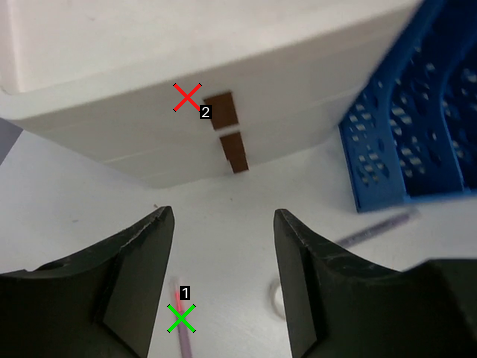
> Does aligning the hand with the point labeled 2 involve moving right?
No
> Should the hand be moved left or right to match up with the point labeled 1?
Left
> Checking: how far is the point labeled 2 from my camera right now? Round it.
19 cm
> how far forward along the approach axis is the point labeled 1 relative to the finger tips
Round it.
2 cm
